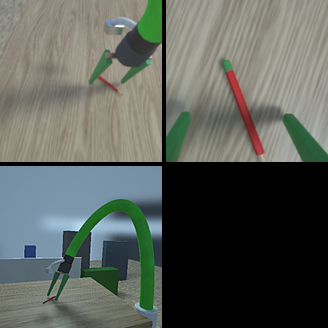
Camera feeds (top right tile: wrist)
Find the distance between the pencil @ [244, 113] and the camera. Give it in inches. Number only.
4.7
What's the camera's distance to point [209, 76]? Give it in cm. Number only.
12.8
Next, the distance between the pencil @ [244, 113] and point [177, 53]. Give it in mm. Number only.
83
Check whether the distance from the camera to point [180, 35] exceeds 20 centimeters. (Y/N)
N
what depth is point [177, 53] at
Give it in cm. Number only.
13.0
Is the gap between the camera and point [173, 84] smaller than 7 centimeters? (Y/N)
N
